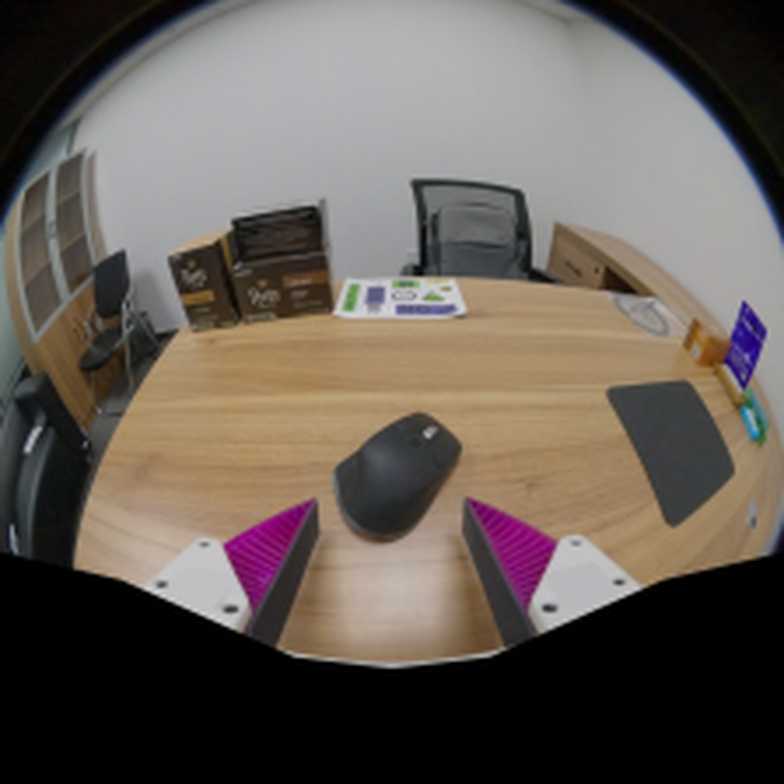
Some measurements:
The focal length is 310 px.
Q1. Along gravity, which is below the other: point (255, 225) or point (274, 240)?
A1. point (274, 240)

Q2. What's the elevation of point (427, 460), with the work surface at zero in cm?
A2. 3.8

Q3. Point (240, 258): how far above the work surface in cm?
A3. 10.6

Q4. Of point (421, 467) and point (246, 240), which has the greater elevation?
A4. point (246, 240)

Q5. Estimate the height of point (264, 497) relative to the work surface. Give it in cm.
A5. 0.0

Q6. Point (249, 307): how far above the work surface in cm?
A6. 2.9

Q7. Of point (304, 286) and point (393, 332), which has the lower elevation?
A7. point (393, 332)

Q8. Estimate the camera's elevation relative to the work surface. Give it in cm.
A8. 23.3

